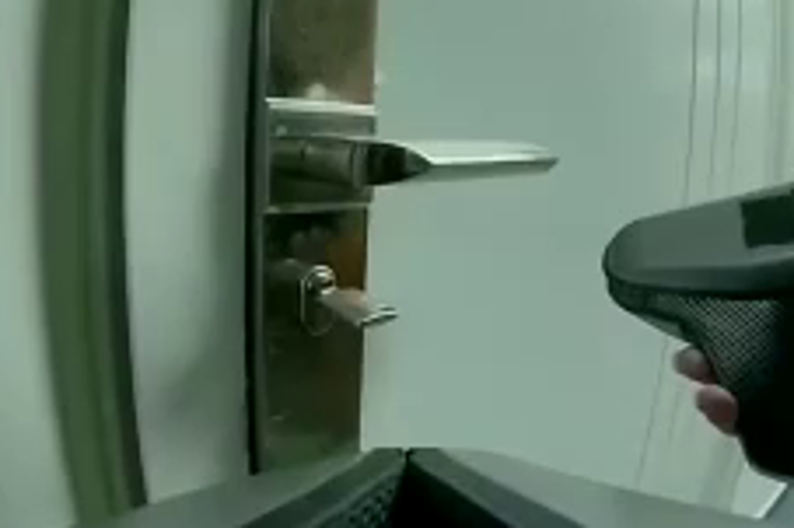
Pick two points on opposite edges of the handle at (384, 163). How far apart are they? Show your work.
Actual size: about 14.1 cm
Edge pixels: (273, 159), (542, 171)
Size in the image = sqrt((542 - 273)^2 + (171 - 159)^2) = 269 px
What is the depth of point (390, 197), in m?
0.302
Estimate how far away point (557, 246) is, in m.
0.405
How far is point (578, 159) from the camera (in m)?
0.409
